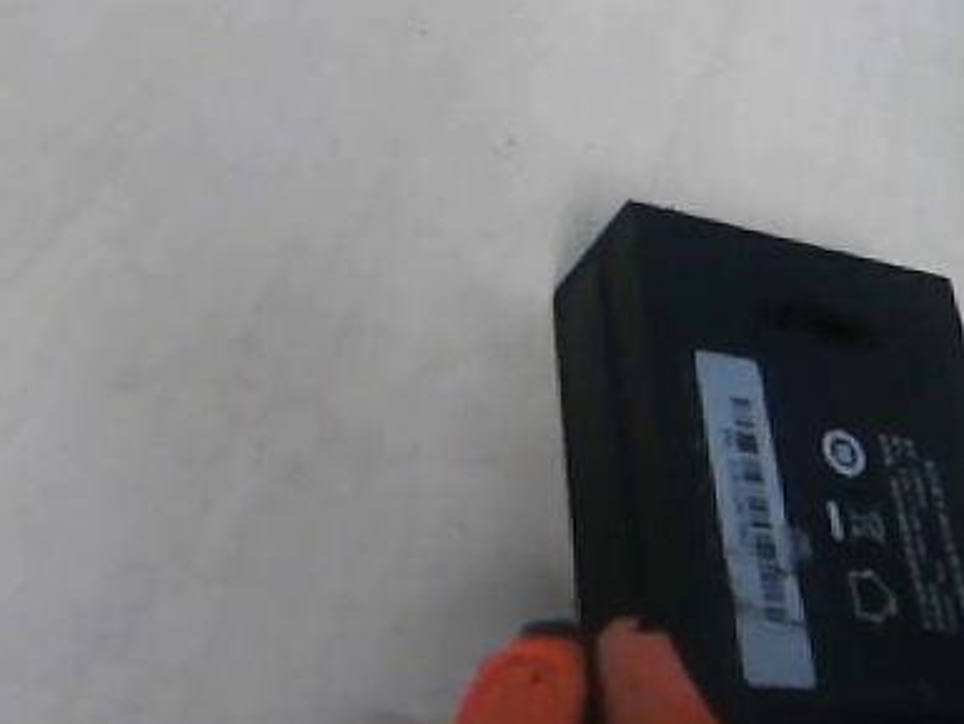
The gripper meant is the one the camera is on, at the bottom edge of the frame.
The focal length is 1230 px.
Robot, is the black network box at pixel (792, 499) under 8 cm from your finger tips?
Yes
